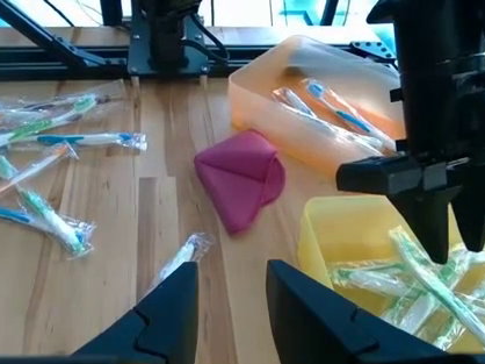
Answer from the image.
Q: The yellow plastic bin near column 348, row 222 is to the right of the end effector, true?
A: yes
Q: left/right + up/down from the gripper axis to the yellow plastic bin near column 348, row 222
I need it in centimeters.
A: 13.6 centimeters right / 9.0 centimeters down
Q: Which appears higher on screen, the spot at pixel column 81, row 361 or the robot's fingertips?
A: the robot's fingertips
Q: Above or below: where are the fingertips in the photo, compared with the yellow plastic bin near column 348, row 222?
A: below
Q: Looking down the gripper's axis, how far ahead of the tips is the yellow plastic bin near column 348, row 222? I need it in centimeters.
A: ~25.2 centimeters
